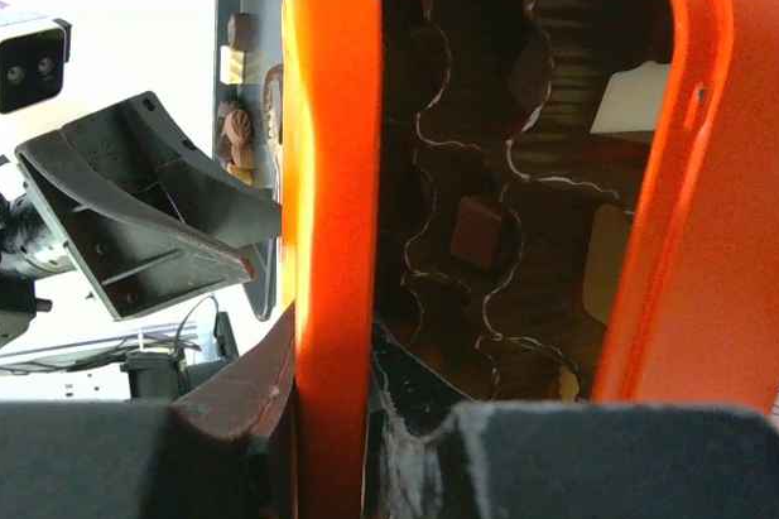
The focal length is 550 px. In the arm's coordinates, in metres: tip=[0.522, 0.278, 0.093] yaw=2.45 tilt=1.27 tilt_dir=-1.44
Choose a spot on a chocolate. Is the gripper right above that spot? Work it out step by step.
Chocolate: at (480, 248)
Spot straight below the gripper: (477, 287)
Gap right in the image ≈ -0.005 m
Gap up in the image ≈ 0.011 m
Image right, in the arm's axes = (cos(yaw), sin(yaw)) = (cos(2.45), sin(2.45)) = (-0.770, 0.638)
Image up, in the arm's axes = (-sin(yaw), cos(yaw)) = (-0.638, -0.770)
Move = gap right × image right + gap up × image up = -0.005 × (-0.770, 0.638) + 0.011 × (-0.638, -0.770) = (-0.003, -0.012) m
Goal = tip + move = (0.522, 0.278) + (-0.003, -0.012) = (0.519, 0.266) m
Distance to move = √((-0.003)² + (-0.012)²) = 0.012 m
Lined up (within 0.02 m)? 0.012 < 0.02, so yes
